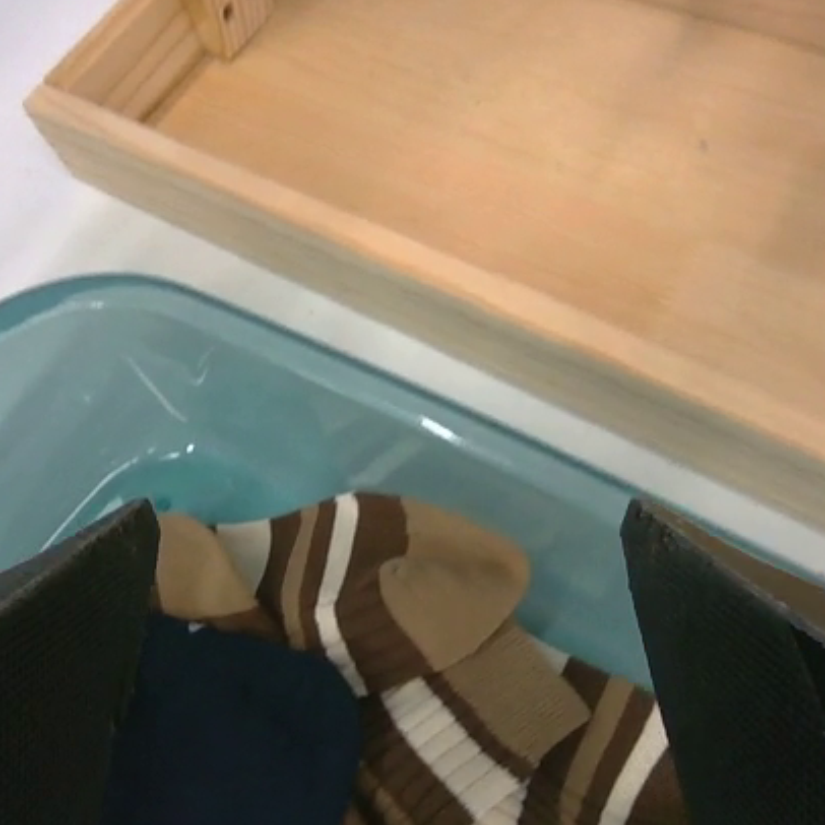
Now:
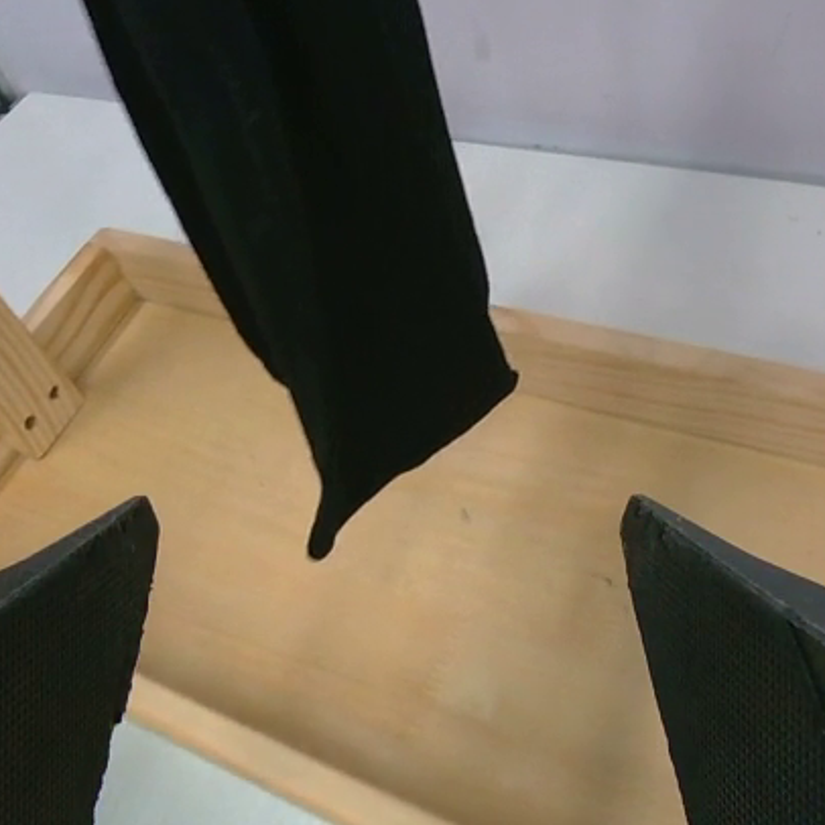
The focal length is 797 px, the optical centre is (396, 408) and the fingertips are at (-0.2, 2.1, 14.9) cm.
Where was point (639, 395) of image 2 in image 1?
out of view
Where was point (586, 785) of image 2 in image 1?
out of view
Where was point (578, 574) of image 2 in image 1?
out of view
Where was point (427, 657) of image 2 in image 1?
[661, 269]
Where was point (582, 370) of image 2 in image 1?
out of view
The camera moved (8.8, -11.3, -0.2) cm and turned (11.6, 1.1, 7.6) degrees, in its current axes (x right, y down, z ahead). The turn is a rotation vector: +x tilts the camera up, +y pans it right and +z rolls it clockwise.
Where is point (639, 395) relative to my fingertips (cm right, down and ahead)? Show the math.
Match in image 1: out of view, so can't triangulate
Estimated depth ≈ 37.9 cm
Right of the camera = (x - centre x) × depth / focal length = (639 - 396) × 37.9 / 797 = 11.6 cm
Down from the camera = (y - centre y) × depth / focal length = (395 - 408) × 37.9 / 797 = -0.6 cm
Offset = (right, down, depth) - fingertips = (11.6, -0.6, 37.9) - (-0.2, 2.1, 14.9) = (11.8, -2.7, 23.0) cm
Would the fingertips close on that exact spot? no
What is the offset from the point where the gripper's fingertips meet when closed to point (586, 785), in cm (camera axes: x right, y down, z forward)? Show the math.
Match in image 1: out of view, so can't triangulate
Estimated depth ≈ 30.7 cm
Right of the camera ≈ 7.4 cm
Down from the camera ≈ 14.7 cm
Offset = (right, down, depth) - fingertips = (7.4, 14.7, 30.7) - (-0.2, 2.1, 14.9) = (7.6, 12.6, 15.8) cm
Would the fingertips close on that exact spot? no
